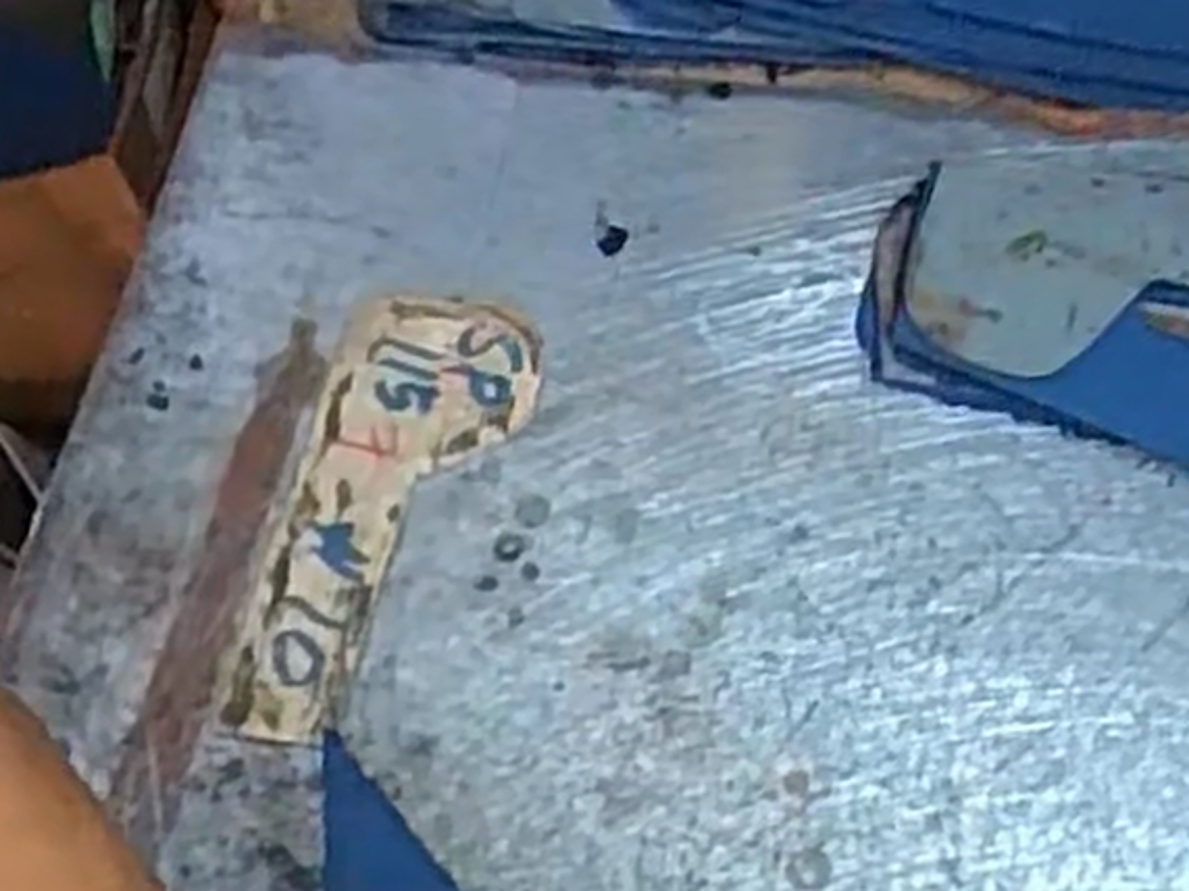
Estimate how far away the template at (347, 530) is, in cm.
43.6
